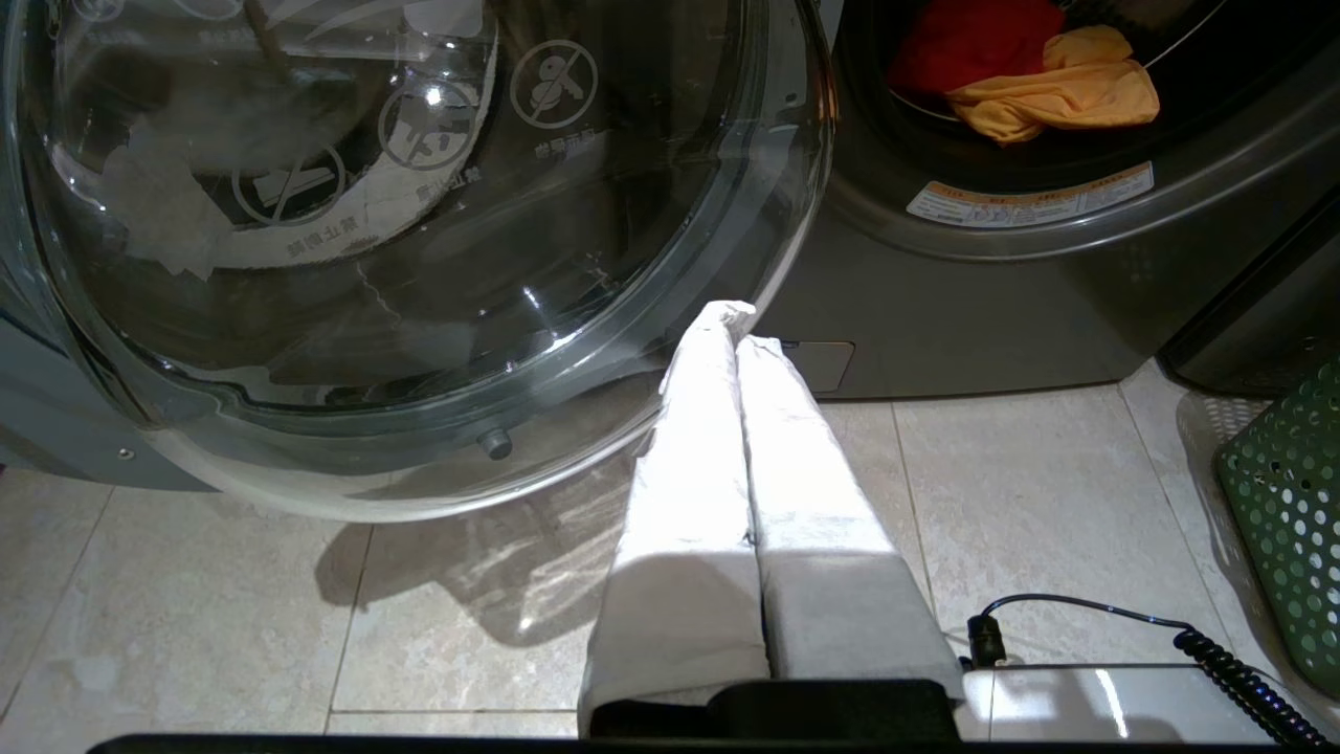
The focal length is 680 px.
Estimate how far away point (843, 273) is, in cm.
73.2
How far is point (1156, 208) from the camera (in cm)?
68.2
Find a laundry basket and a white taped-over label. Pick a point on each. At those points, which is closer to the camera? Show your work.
Laundry basket: at (1277, 464), depth ≈ 79.0 cm
White taped-over label: at (951, 205), depth ≈ 69.0 cm
Depths: 69.0 < 79.0
Answer: white taped-over label
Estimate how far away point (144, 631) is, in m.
0.821
